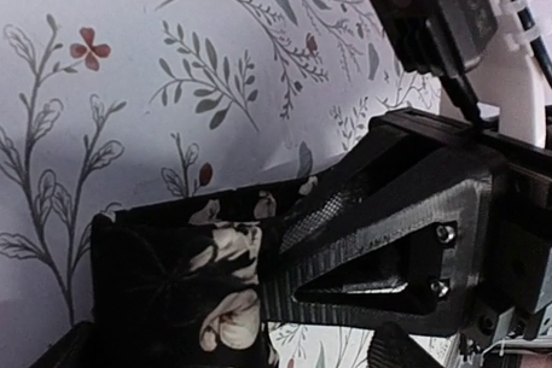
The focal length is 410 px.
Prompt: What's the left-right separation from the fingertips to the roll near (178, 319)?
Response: Roughly 12 millimeters left for the roll near (178, 319).

